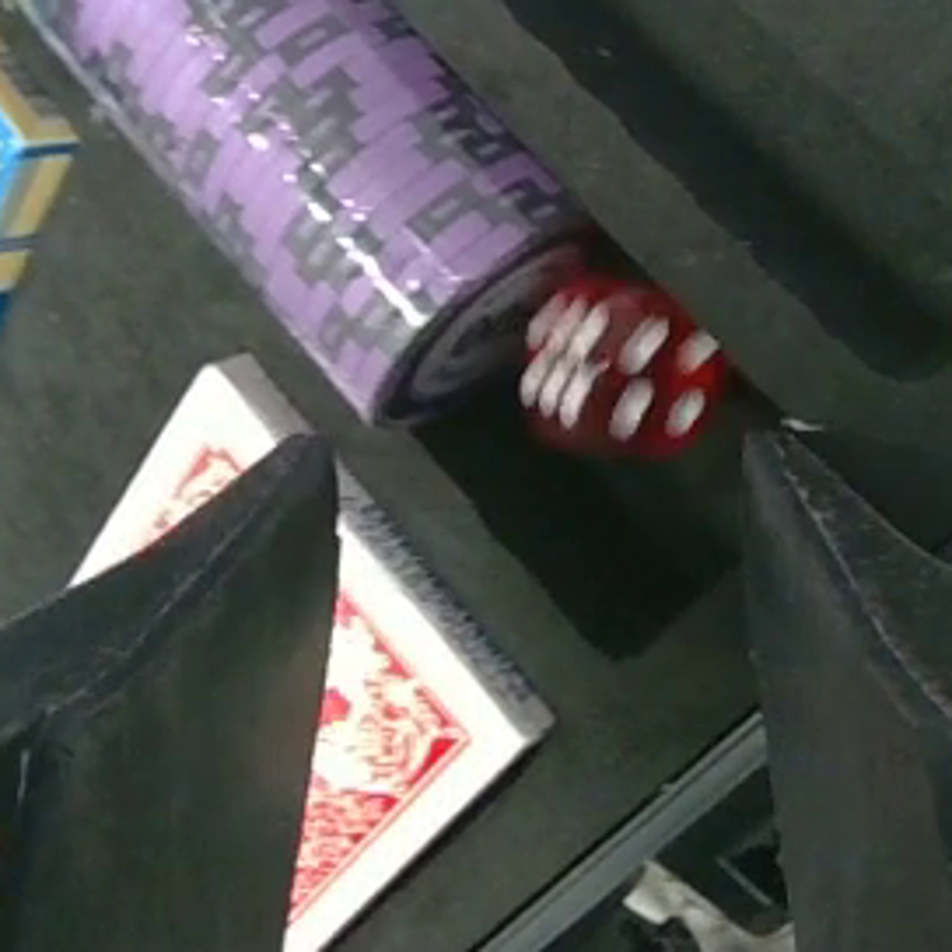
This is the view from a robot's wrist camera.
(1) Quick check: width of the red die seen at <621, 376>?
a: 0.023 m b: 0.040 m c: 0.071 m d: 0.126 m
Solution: a: 0.023 m
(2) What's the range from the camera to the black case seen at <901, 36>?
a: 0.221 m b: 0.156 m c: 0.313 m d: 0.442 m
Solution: b: 0.156 m
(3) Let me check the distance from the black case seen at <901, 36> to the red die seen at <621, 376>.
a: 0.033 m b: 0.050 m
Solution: b: 0.050 m
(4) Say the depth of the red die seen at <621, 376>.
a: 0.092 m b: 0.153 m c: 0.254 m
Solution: b: 0.153 m
